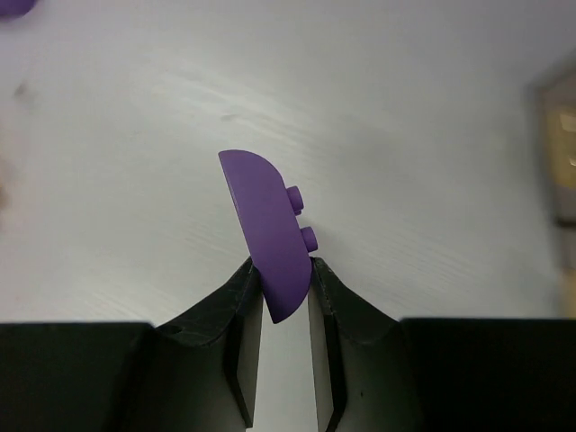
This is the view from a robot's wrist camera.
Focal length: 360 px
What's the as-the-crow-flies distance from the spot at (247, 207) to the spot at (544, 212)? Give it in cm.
My estimate is 17.0 cm.
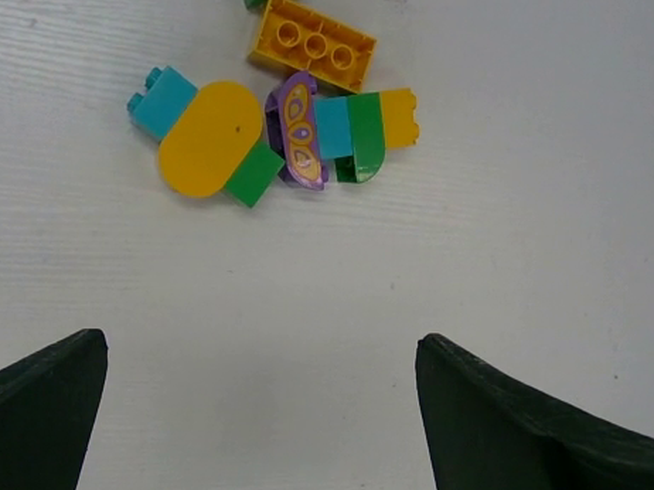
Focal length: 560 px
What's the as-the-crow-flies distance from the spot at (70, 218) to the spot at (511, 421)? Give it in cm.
My estimate is 26.4 cm.
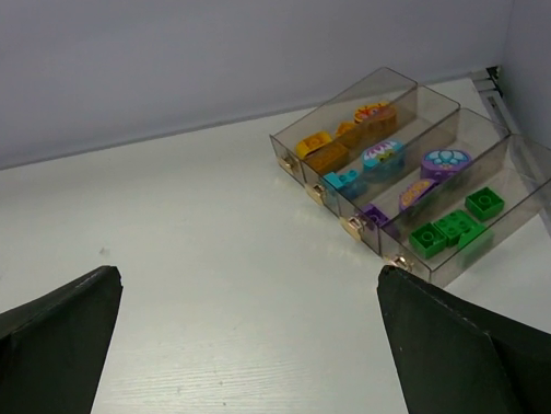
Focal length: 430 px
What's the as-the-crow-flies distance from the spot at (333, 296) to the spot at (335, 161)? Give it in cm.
My estimate is 21.5 cm.
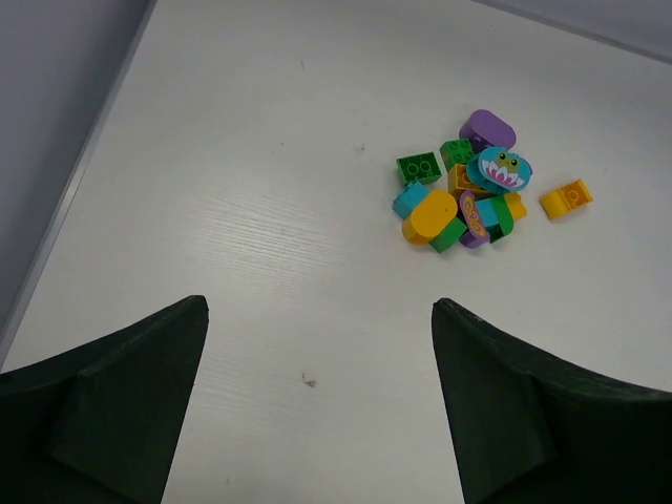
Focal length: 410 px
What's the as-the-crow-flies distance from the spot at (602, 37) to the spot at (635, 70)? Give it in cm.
My estimate is 6.9 cm.
